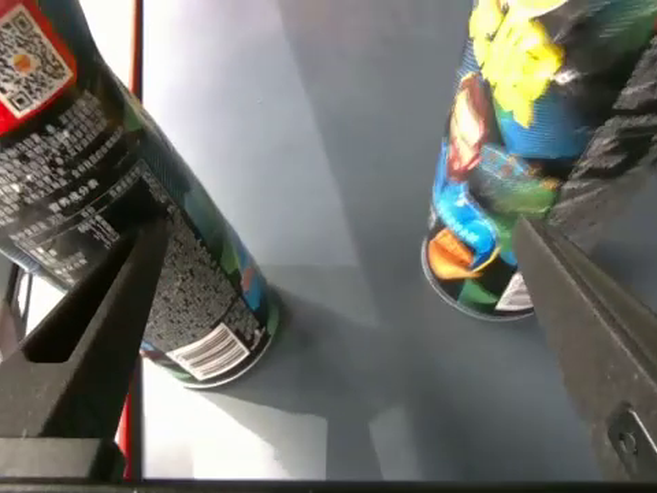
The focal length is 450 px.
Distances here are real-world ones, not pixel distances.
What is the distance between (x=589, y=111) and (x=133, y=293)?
0.382 ft

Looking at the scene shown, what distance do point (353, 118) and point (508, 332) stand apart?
0.17 m

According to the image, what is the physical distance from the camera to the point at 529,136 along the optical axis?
0.13 metres

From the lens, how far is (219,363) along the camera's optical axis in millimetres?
191

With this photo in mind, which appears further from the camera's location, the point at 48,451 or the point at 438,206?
the point at 438,206

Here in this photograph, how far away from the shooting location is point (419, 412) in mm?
200

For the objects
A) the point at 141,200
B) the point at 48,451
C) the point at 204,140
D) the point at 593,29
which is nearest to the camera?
the point at 48,451

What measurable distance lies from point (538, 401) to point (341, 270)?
0.11 metres

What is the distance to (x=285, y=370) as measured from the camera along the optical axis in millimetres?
214

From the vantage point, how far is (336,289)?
0.24m

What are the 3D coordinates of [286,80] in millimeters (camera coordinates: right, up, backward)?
(-32, 124, -331)

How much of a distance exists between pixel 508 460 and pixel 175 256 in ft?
0.51

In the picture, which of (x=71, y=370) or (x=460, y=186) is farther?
(x=460, y=186)

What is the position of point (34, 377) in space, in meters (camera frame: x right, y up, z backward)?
(-0.049, -0.022, -0.072)

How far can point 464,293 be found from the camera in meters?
0.21

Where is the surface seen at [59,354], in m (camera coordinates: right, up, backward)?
(-0.050, -0.020, -0.080)

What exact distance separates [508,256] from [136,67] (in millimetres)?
331

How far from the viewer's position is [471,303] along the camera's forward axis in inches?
8.42

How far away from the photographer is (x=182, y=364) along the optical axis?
0.18m

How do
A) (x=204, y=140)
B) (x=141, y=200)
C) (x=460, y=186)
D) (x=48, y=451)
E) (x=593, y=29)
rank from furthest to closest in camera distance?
(x=204, y=140) > (x=460, y=186) > (x=141, y=200) > (x=593, y=29) > (x=48, y=451)

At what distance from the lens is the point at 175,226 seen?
13.5cm

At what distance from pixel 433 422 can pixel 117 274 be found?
0.502 ft

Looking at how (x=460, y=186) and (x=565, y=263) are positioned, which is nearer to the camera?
(x=565, y=263)
